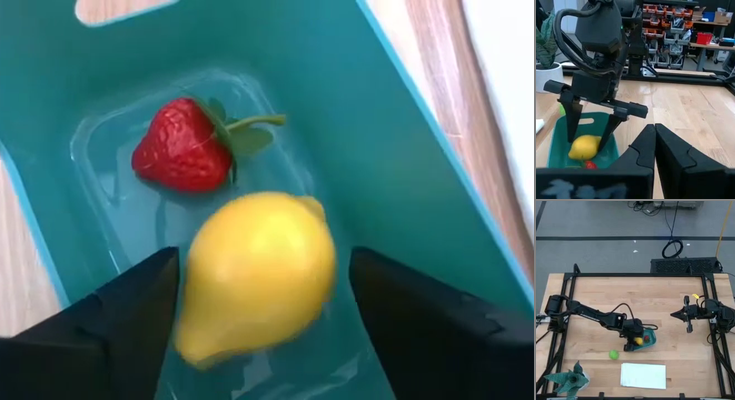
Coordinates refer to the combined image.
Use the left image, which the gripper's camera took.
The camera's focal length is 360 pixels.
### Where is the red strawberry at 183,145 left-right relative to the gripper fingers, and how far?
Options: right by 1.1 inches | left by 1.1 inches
left by 1.1 inches

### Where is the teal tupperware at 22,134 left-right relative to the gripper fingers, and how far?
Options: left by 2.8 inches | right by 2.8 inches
left by 2.8 inches

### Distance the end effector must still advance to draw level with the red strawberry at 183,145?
0.7 inches

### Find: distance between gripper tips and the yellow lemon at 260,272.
0.7 inches

